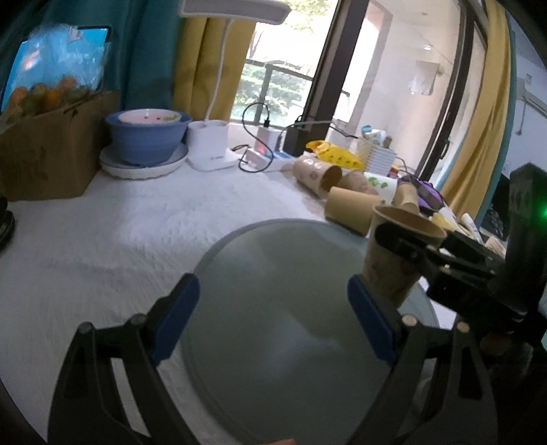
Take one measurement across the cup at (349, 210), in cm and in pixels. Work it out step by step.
True size ≈ 5.7 cm
Endpoints: (343, 225), (357, 191)
Size in the image = √((357 − 343)² + (225 − 191)²) = 37 px
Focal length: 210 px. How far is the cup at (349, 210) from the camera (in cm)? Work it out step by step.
Distance = focal length × true size ÷ size in the image = 210 × 5.7 ÷ 37 = 32.4 cm
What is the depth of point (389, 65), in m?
1.559
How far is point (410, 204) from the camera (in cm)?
38.7
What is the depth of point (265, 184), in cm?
38.4
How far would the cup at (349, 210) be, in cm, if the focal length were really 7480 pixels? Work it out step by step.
Distance = focal length × true size ÷ size in the image = 7480 × 5.7 ÷ 37 = 1152.3 cm
